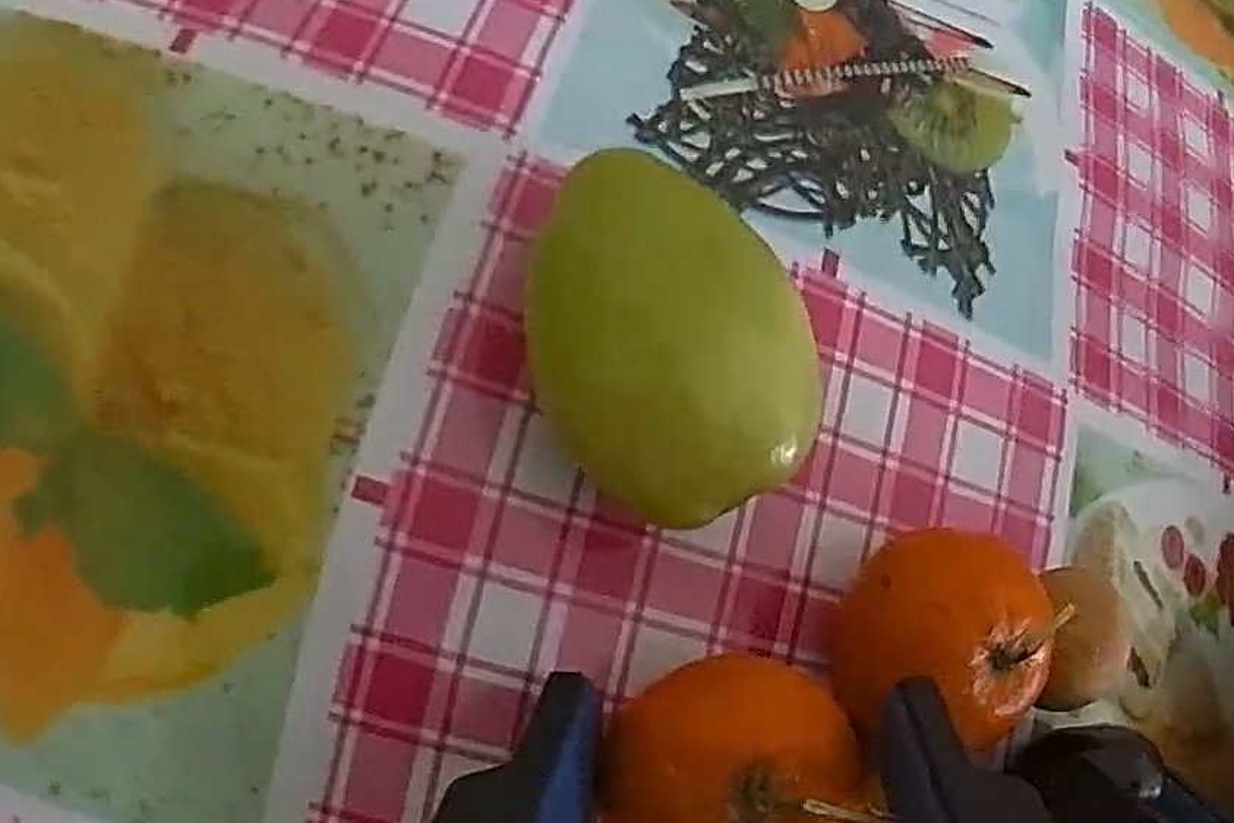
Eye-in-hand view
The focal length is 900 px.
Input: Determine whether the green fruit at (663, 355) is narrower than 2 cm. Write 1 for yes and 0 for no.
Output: 0
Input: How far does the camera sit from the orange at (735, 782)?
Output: 10.8 cm
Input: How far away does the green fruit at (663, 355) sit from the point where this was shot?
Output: 11.2 cm
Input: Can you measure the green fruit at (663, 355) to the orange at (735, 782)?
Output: 5.5 cm
